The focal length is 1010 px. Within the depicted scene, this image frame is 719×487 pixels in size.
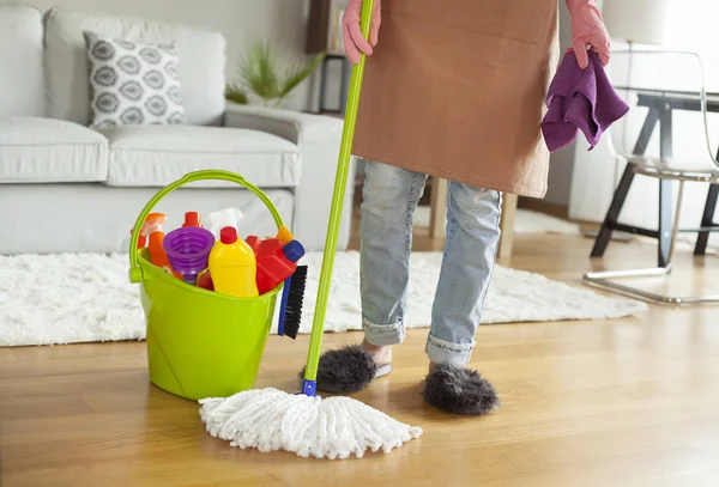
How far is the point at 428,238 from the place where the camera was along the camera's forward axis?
3.92 meters

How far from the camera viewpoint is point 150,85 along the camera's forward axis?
3.43m

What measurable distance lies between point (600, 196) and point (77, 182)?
2677 millimetres

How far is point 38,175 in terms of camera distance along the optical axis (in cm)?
292

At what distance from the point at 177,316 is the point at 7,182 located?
4.67 feet

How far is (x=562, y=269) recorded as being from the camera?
3518mm

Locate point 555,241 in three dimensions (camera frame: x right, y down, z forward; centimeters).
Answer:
(82, -1, 421)

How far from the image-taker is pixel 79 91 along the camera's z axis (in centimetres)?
346

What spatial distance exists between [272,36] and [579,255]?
1.98 m

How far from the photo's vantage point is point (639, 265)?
3.80 meters

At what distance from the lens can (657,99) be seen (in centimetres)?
321

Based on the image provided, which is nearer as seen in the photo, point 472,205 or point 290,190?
point 472,205

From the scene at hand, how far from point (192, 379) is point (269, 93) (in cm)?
295

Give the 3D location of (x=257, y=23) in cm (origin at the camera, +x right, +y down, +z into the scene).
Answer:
(-50, -107, 490)

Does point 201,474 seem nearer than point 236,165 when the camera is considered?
Yes

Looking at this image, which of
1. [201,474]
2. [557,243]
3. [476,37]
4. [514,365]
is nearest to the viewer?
[201,474]

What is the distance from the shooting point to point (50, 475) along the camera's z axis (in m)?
1.38

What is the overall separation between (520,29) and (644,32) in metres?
2.81

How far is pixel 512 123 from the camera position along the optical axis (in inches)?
70.3

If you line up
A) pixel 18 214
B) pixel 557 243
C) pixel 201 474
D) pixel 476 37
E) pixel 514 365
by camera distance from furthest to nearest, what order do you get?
pixel 557 243
pixel 18 214
pixel 514 365
pixel 476 37
pixel 201 474

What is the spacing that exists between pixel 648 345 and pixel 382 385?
868mm

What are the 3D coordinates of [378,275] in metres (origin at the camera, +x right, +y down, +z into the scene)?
(0.03, 0.06, 1.88)

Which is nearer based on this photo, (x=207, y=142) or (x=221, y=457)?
(x=221, y=457)
